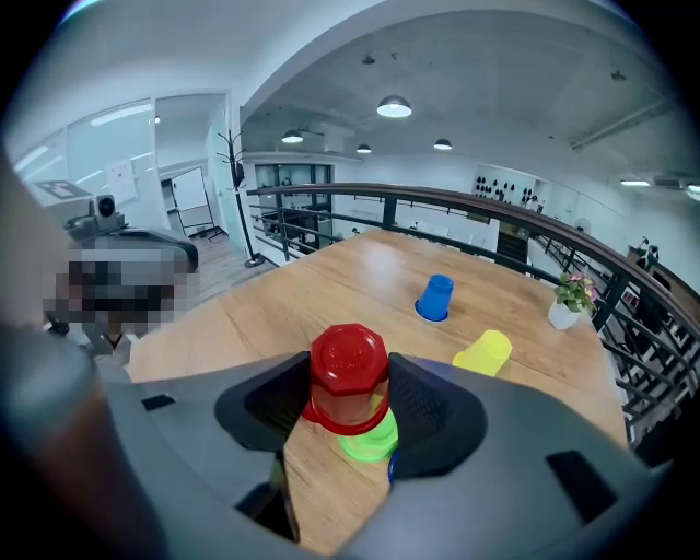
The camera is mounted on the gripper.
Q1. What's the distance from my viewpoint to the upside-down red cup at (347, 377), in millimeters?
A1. 82

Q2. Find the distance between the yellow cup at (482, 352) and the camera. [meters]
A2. 0.174

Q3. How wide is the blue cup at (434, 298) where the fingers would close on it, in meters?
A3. 0.057

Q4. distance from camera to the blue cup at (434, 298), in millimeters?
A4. 291

